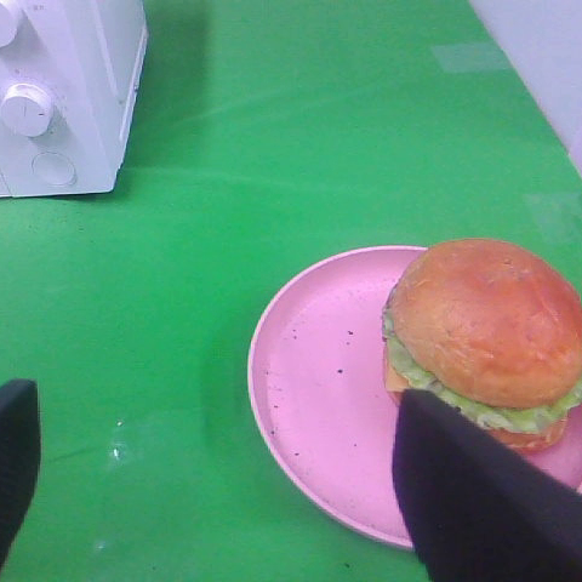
Tell me whether the burger near 489,334 is left or right of the end effector.
=> Easy: right.
I want to know how far the burger near 489,334 is from the camera. (in m)
=> I'd estimate 0.311 metres.
how much further does the gripper need to advance to be level with the pink plate near 319,377
(in m)
=> About 0.248 metres along the axis.
